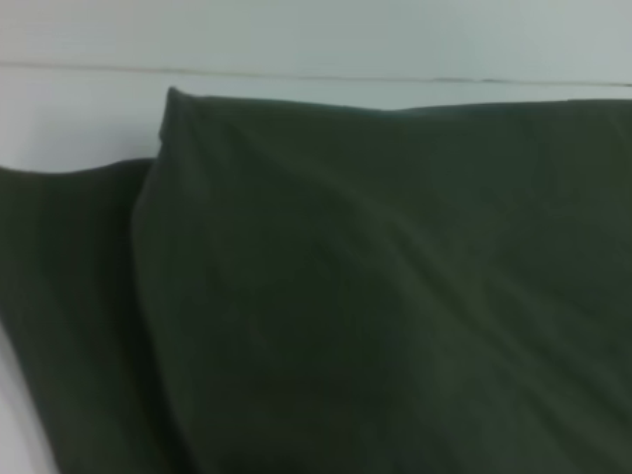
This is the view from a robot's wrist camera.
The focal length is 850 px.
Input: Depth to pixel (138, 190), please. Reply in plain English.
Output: The depth of pixel (138, 190) is 29.4 cm.
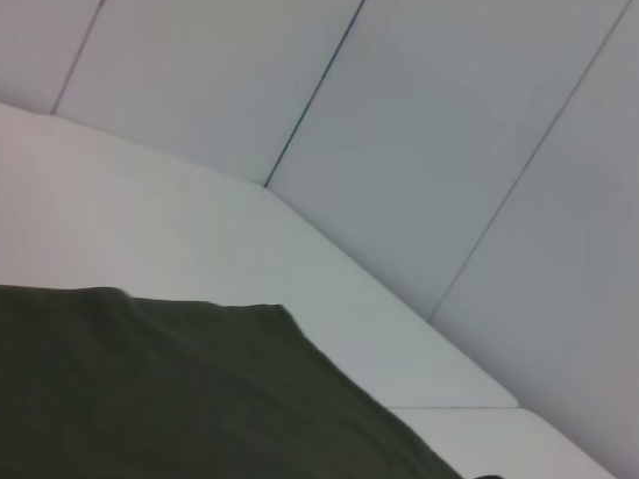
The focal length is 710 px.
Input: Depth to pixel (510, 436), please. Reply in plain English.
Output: The depth of pixel (510, 436) is 73.2 cm.
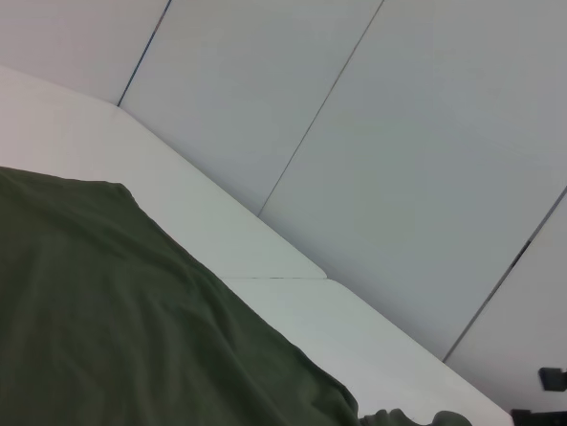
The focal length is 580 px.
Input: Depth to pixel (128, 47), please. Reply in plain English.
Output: The depth of pixel (128, 47) is 111.5 cm.
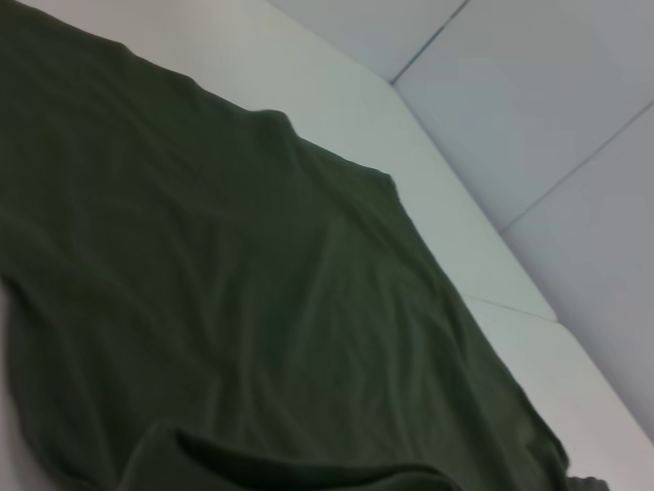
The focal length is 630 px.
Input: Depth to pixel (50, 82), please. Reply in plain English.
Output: The depth of pixel (50, 82) is 42.5 cm.
